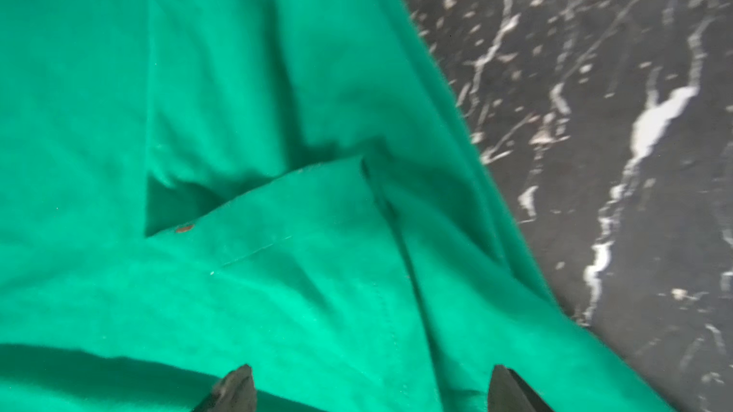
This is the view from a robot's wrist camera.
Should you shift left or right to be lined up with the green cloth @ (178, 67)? Left.
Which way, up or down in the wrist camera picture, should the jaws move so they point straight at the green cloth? Up.
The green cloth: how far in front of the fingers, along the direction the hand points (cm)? 6.6 centimeters.
